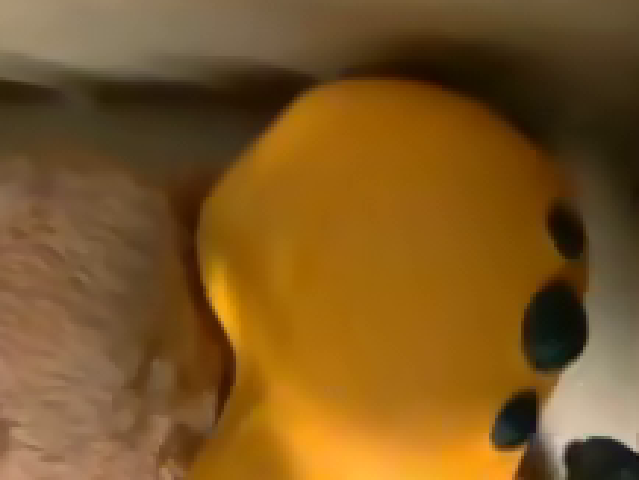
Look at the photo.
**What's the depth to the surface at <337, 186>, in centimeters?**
approximately 13.5 centimeters

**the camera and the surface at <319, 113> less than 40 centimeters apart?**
yes

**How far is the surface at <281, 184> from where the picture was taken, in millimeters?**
approximately 138 millimeters

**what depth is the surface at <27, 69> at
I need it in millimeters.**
approximately 198 millimeters

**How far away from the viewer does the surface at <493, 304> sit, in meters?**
approximately 0.130 meters

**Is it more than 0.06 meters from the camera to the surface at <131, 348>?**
yes

